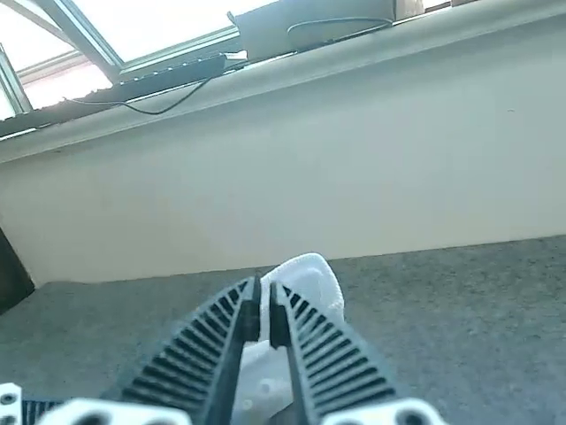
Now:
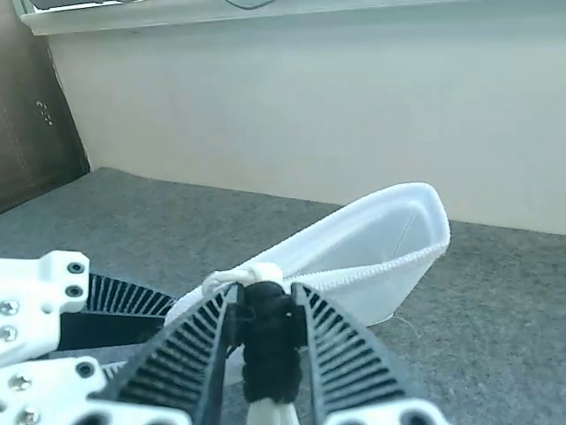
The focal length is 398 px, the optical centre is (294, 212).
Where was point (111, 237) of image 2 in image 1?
[66, 353]
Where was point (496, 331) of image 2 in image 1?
[447, 347]
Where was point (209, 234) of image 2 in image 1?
[166, 324]
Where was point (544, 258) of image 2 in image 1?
[476, 269]
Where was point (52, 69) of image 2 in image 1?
out of view
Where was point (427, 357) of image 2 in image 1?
hidden
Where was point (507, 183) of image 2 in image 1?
[426, 210]
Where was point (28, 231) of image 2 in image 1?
out of view
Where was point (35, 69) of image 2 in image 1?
out of view
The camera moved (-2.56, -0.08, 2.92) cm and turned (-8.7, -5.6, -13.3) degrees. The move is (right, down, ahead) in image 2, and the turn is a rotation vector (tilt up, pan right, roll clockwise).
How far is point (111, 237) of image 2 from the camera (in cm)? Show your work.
In image 1: (66, 353)
Lens distortion: small
Without the rotation = (66, 353) rotated by (8.7, 5.6, 13.3) degrees = (104, 237)
Shift in x = 104 - 111 = -7 px, too small to triangulate
Estimated depth: about 61.4 cm
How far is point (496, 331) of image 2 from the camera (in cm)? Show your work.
In image 1: (447, 347)
Lens distortion: small
Without the rotation = (447, 347) rotated by (8.7, 5.6, 13.3) degrees = (456, 322)
Shift in x = 456 - 496 = -40 px
Pixels from centre = 456 - 294 = 162 px
Depth = (focal length * move right - pixels from centre * move ahead) / shift = (398 * (-2.56) - 162 * 2.92) / (-40) = (-1018.88 - 473.04) / (-40) = -1491.92 / (-40) = 37.3 cm
